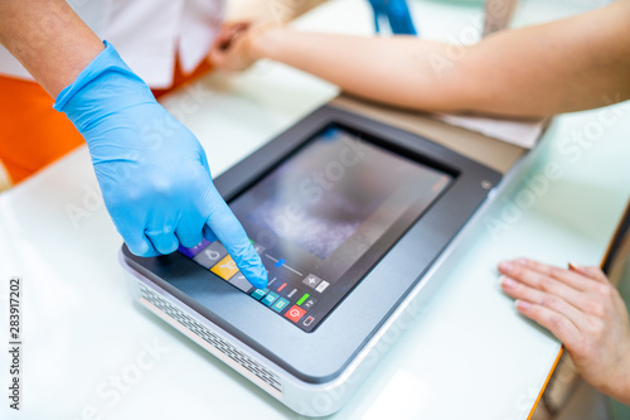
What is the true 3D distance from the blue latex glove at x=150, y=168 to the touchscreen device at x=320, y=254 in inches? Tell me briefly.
About 6.0 inches apart.
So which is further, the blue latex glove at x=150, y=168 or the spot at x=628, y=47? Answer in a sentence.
The spot at x=628, y=47 is the more distant one.
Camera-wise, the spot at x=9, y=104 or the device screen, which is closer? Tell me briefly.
Closer: the device screen
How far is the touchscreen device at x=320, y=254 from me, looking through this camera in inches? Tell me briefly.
Approximately 21.9 inches.
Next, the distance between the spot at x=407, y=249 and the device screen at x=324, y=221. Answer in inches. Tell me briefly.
About 3.2 inches.
